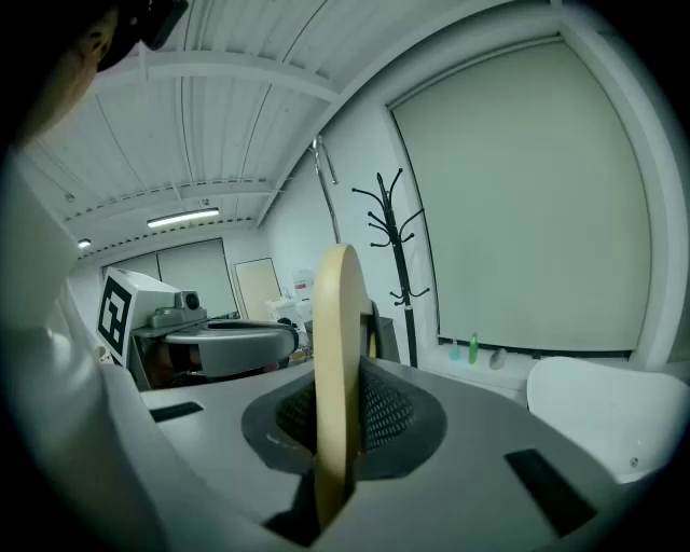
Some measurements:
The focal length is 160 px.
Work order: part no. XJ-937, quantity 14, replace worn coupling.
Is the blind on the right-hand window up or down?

It is down.

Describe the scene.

This is a wide, fisheye view of a white-walled room with a ribbed ceiling and a strip light. An upright beige piece stands in the centre foreground, between dark mesh-like parts on a grey surface. Behind it are a coat stand, a large covered window with small items on its sill, and grey equipment on the left.

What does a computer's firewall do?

It monitors network traffic and blocks connections that its rules don't allow.

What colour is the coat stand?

The coat stand is black.

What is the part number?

XJ-937

What distance separates the point at <250, 226> from the camera, in metres?

3.87 m

I want to know how far the point at <256, 401> is from the camera. Give it in metres.

0.05 m

How far away from the viewer does the coat rack at <397, 249> sit, in metres?

0.85 m

